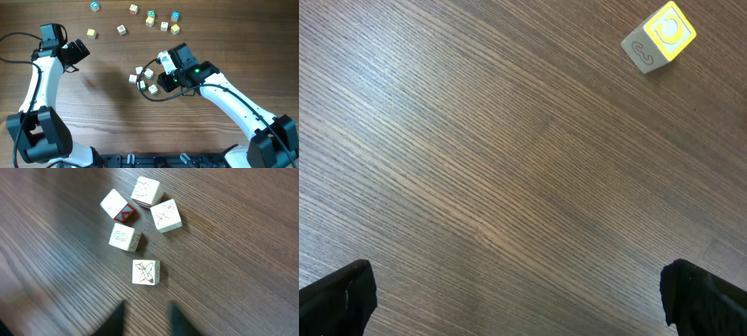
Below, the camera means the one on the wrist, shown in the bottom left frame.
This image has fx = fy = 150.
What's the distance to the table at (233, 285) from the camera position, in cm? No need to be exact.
19 cm
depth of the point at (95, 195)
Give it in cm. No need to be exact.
24 cm
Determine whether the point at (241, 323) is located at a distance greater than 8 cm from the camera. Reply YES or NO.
YES
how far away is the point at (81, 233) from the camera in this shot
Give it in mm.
247 mm
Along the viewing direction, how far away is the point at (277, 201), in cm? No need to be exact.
18 cm
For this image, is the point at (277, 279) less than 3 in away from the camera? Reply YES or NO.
NO
